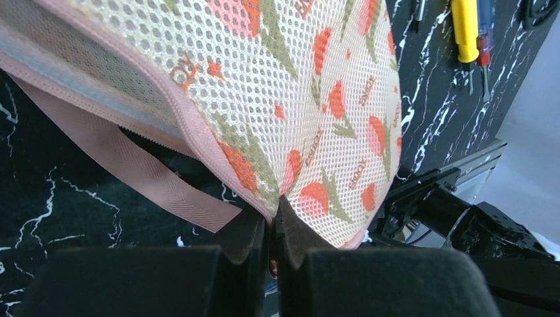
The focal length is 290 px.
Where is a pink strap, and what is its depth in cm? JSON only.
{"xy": [94, 133], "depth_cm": 14.0}
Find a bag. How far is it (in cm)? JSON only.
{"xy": [249, 82], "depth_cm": 10.8}
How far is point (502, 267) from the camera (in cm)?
18.1
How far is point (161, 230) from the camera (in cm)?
19.3
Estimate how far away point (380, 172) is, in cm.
20.6
